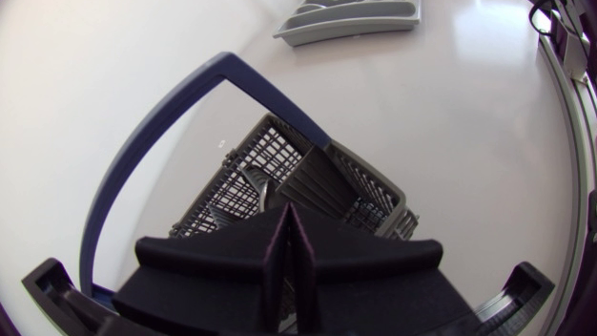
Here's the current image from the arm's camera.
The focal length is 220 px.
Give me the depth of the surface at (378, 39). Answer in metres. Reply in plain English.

Estimated at 0.345 m.

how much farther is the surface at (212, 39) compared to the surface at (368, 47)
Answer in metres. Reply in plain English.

The gap is 0.273 m.

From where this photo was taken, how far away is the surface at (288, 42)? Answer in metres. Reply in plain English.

Roughly 0.485 m.

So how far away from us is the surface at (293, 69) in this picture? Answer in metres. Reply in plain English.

Around 0.445 m.

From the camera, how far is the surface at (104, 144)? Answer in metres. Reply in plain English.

Around 0.438 m.

